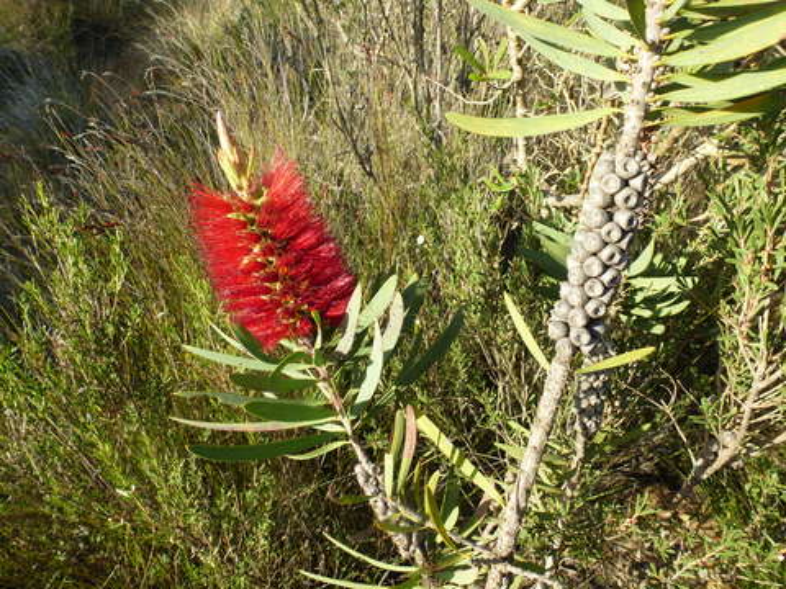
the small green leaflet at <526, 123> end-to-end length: 2.3 inches.
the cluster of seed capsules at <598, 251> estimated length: 2.6 inches.
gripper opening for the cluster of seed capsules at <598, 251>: 0.8 inches.
